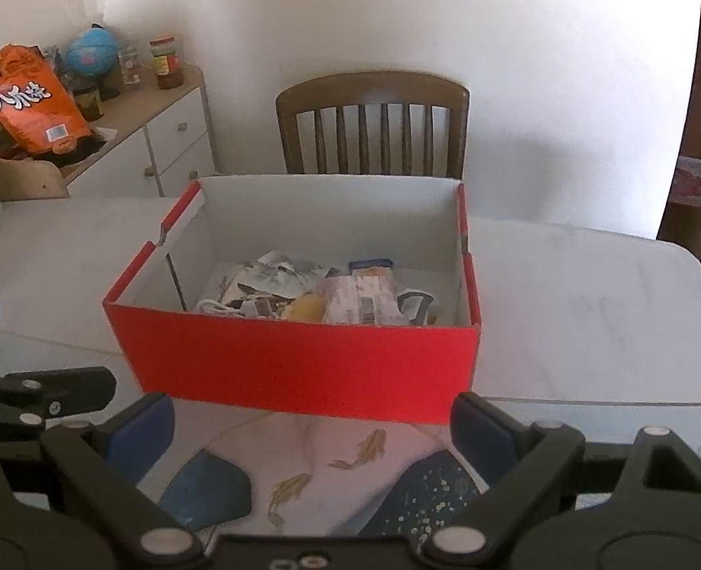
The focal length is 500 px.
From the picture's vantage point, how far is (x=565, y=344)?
1.429 feet

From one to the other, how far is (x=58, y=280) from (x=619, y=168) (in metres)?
1.280

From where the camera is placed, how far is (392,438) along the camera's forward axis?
1.215 ft

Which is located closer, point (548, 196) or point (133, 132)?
point (133, 132)

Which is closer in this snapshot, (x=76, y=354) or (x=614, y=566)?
(x=614, y=566)

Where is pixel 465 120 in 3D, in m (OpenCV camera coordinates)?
(0.273, -0.384, 1.094)

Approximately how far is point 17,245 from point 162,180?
1.579 feet

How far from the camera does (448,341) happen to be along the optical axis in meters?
0.315

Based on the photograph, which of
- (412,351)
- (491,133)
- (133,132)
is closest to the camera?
(412,351)

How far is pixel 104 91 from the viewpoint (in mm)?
1137

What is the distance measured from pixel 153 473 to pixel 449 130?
102.7 centimetres

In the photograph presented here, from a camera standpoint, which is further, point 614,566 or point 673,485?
point 673,485

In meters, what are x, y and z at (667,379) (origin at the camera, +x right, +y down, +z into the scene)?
(0.299, 0.088, 0.390)

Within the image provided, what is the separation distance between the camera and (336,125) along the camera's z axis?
116.5 centimetres

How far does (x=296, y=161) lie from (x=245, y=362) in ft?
2.898

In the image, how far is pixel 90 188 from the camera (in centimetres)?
80.2

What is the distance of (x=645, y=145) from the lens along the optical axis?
3.583 feet

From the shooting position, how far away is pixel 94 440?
3.33 inches

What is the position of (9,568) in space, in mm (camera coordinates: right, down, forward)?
(-40, 35, 41)

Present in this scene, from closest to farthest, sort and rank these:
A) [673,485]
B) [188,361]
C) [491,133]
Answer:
[673,485], [188,361], [491,133]

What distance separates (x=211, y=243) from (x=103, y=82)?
94.0cm

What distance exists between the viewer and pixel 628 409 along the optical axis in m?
0.370

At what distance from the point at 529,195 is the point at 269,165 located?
0.715 m
